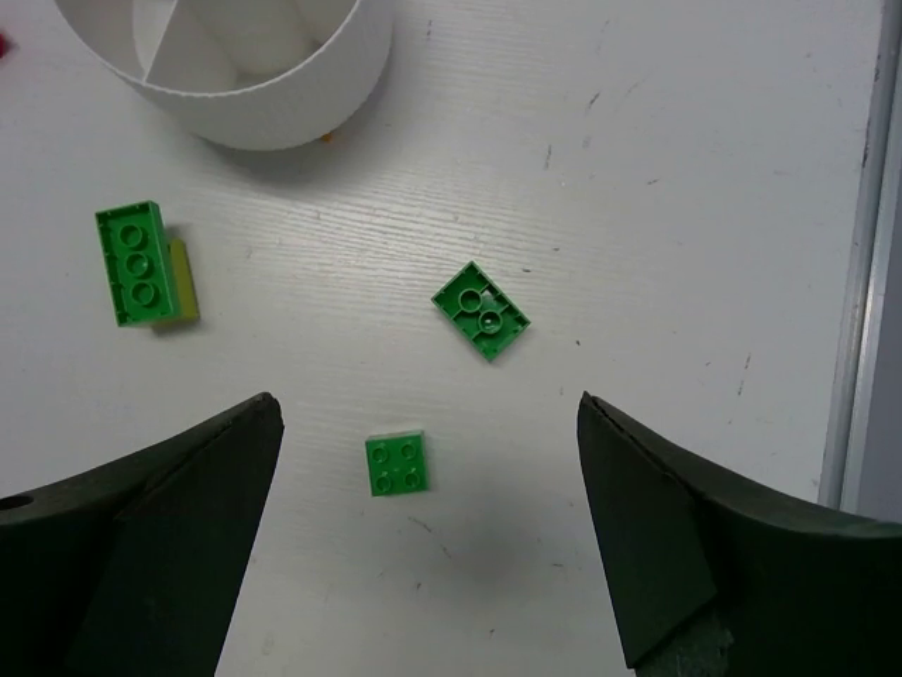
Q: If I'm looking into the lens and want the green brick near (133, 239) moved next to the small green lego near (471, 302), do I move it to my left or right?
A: left
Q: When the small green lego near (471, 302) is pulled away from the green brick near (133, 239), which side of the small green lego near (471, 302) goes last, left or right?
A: left
